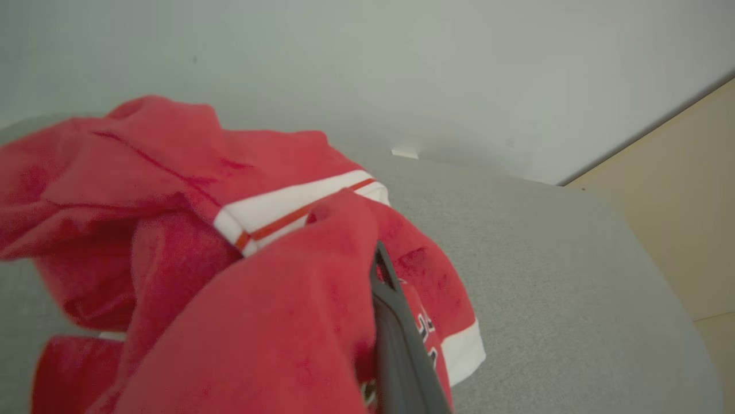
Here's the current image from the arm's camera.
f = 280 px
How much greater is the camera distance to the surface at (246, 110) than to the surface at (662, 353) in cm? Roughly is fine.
19
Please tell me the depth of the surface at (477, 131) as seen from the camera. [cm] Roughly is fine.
55
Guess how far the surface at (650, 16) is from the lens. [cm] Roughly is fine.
38
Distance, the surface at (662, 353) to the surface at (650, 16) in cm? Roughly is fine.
49
